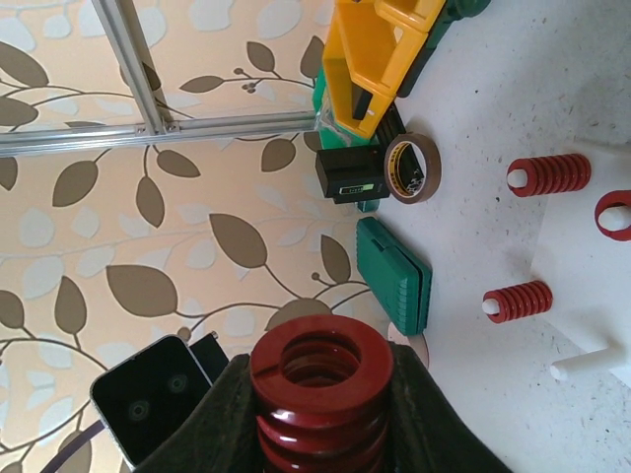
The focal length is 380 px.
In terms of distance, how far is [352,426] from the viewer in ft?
0.24

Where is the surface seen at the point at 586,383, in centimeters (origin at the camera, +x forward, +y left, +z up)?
(32.9, -23.8, -12.9)

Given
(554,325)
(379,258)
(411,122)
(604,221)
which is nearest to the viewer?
(604,221)

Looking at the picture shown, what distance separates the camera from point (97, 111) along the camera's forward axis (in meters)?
0.73

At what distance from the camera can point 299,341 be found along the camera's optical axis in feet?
0.29

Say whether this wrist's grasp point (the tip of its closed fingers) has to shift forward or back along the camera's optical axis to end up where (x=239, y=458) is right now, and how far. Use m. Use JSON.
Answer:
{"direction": "back", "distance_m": 0.027}

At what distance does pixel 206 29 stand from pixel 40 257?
1.694ft

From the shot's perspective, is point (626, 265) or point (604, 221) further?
point (626, 265)

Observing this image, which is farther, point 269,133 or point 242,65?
point 269,133

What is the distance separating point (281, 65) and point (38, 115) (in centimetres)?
46.5

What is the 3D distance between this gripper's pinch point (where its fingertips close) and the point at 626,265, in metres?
0.28

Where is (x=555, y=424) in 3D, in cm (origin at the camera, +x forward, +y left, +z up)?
(36.8, -23.6, -18.4)

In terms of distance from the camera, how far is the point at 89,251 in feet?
2.40

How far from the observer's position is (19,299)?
0.69 m

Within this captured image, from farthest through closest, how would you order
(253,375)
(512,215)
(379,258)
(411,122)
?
(379,258) > (411,122) > (512,215) > (253,375)

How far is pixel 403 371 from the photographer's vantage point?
0.250 ft

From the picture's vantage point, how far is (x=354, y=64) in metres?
0.56

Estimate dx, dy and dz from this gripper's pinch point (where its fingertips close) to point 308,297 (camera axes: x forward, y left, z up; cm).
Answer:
(68.1, 1.0, -9.3)

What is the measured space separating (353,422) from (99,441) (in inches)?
29.99

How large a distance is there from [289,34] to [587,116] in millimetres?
501

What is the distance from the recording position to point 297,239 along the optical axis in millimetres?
805

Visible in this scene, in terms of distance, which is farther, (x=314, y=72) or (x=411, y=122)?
(x=314, y=72)

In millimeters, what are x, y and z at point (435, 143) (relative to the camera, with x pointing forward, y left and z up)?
(520, -167, 125)

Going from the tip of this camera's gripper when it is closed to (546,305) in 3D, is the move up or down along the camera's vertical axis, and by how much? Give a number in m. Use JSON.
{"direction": "down", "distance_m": 0.031}

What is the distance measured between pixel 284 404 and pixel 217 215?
750 millimetres

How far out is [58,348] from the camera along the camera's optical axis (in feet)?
2.22
